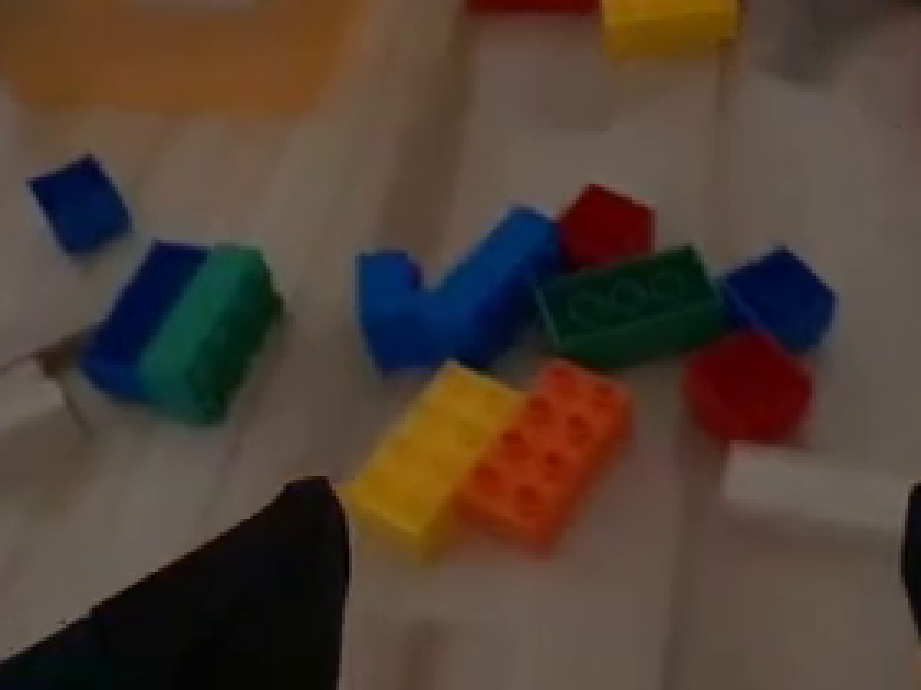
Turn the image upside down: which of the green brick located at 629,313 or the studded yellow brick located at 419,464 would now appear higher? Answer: The studded yellow brick.
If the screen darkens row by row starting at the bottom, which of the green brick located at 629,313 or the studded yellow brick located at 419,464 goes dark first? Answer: The studded yellow brick.
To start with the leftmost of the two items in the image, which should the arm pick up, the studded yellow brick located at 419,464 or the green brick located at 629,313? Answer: The studded yellow brick.
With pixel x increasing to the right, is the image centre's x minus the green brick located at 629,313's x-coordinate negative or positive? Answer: Negative.
